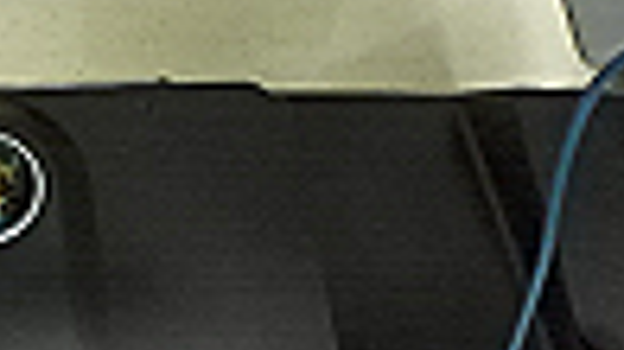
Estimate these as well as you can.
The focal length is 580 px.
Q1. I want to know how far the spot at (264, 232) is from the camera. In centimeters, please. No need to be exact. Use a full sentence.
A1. From the viewpoint of this photo, the spot at (264, 232) is 32 centimeters away.

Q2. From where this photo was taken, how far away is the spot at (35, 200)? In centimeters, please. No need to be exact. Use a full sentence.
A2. In camera coordinates, the spot at (35, 200) has a depth of 26 centimeters.

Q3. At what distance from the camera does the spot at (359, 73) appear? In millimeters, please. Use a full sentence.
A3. The range from the camera to the spot at (359, 73) is 746 millimeters.

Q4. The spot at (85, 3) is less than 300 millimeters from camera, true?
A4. No

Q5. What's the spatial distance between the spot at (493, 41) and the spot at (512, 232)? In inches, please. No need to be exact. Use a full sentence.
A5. A string stretched from the spot at (493, 41) to the spot at (512, 232) would measure 19 inches.

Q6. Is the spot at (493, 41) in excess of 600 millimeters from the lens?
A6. Yes

